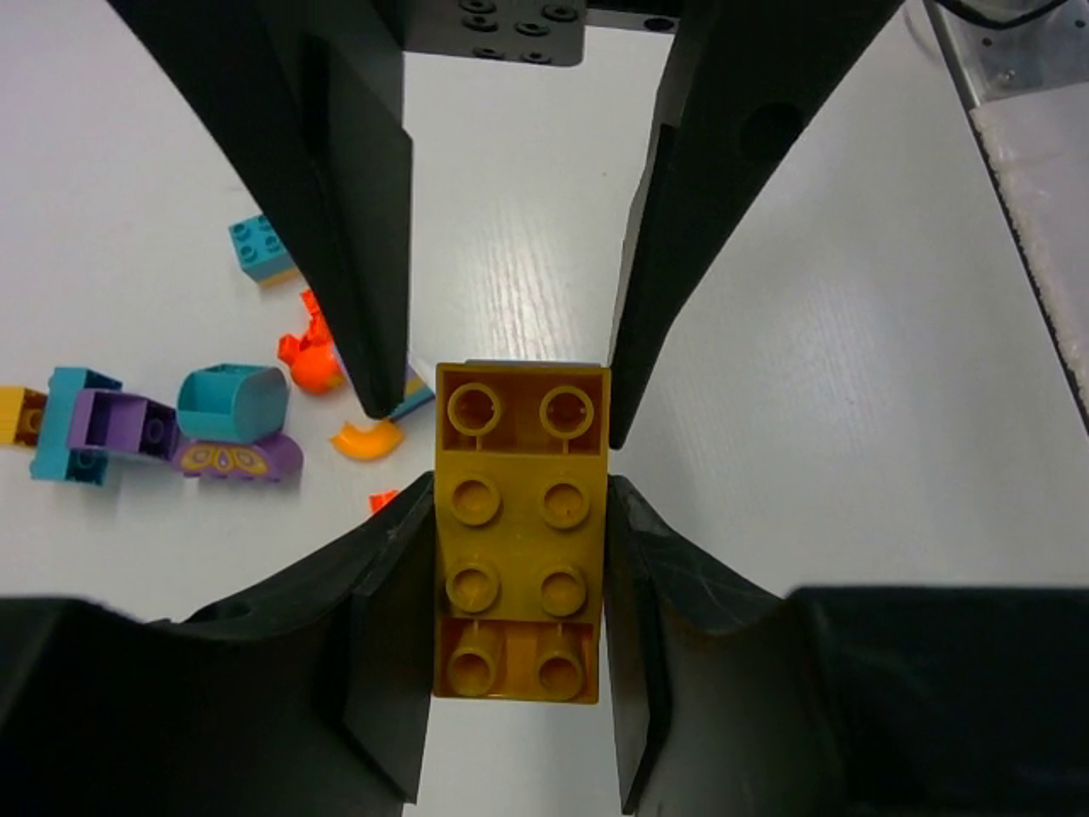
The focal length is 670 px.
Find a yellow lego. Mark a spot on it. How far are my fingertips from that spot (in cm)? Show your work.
Where the fingertips would meet: pixel (523, 490), depth: about 14.9 cm
Yellow lego: pixel (523, 426), depth: about 12.3 cm
Ahead = object depth - fingertip depth = 12.3 - 14.9 = -2.6 cm
Right of the fingertips: about 0.1 cm
Down from the fingertips: about -1.5 cm
Distance = sqrt(ahead^2 + right^2 + down^2) = sqrt((-2.6)^2 + 0.1^2 + (-1.5)^2) = 3.0 cm
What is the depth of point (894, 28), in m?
0.443
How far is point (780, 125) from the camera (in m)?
0.086
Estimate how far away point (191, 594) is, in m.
0.381
